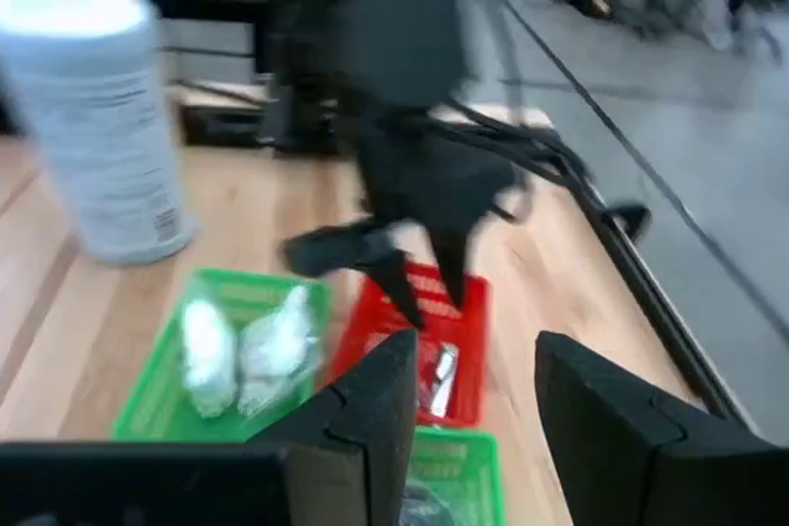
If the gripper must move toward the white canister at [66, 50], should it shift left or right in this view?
left
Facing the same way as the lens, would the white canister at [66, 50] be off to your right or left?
left
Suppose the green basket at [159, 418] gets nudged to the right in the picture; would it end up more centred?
yes
